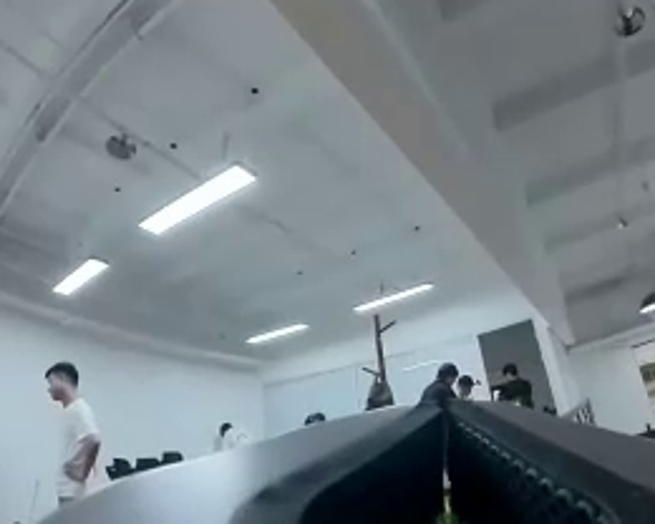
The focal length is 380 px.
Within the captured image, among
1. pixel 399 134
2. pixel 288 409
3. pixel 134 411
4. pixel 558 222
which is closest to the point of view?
pixel 399 134

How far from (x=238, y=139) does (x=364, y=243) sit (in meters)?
2.331

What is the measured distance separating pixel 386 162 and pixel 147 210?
2633 millimetres

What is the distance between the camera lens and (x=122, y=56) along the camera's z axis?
229.7cm

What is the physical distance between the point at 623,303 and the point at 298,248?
237.72 inches

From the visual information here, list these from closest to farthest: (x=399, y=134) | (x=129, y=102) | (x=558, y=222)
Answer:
(x=399, y=134)
(x=129, y=102)
(x=558, y=222)

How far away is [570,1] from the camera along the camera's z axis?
194.6 cm

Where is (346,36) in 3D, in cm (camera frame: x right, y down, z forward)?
(2.4, -59.5, 92.3)

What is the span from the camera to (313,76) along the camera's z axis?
268.0 centimetres

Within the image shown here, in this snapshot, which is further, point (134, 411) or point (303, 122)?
point (134, 411)

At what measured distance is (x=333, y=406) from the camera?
243.22 inches

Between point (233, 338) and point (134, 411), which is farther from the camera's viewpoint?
point (233, 338)

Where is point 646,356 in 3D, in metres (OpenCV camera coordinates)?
(6.049, 2.072, 5.687)

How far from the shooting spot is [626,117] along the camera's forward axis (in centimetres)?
289.2

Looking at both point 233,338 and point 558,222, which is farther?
point 233,338

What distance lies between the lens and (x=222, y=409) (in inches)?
269.84

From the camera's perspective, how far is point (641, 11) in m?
1.257

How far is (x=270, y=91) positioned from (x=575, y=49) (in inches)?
97.21

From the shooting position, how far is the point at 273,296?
6.475 m

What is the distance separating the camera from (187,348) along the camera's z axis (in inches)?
252.78

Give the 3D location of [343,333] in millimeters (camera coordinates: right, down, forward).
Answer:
(253, 1224, 6562)

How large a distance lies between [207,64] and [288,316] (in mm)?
4851

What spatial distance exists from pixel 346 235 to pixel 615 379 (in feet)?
19.629
